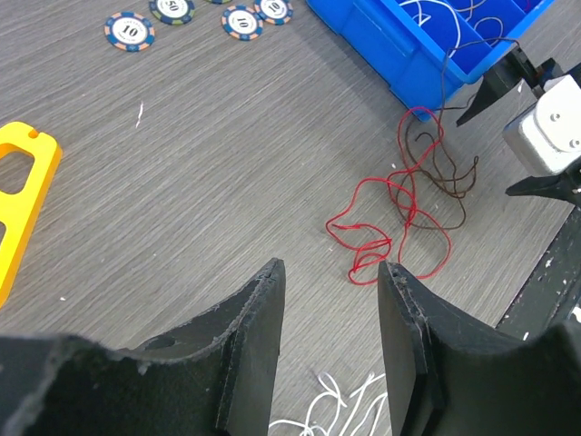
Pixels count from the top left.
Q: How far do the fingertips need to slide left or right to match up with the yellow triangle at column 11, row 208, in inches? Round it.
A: Approximately 9 in left.
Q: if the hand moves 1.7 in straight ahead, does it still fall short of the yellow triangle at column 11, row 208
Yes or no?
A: Yes
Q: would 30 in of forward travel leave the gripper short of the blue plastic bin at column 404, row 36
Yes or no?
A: No
